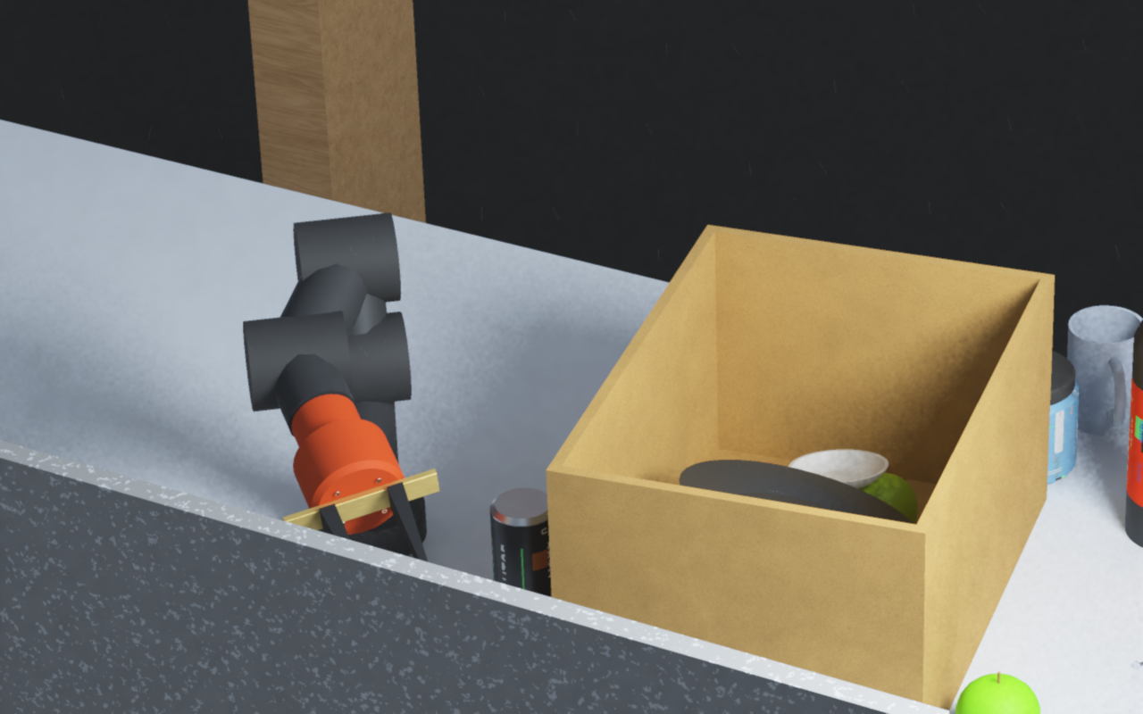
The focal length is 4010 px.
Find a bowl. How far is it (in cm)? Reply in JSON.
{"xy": [844, 466], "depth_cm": 334.9}
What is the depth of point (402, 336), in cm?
327.3
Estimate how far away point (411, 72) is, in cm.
534.0
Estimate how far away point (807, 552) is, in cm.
302.1
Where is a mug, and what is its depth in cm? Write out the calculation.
Position in the image: (1103, 367)
Edges: (1092, 433), (1106, 306)
Apparent size = sqrt((1106 - 1092)^2 + (433 - 306)^2) = 128 px
True size: about 11.3 cm
Distance from the camera = focal length * true size / apparent size = 4010 * 11.3 / 128 = 354.0 cm
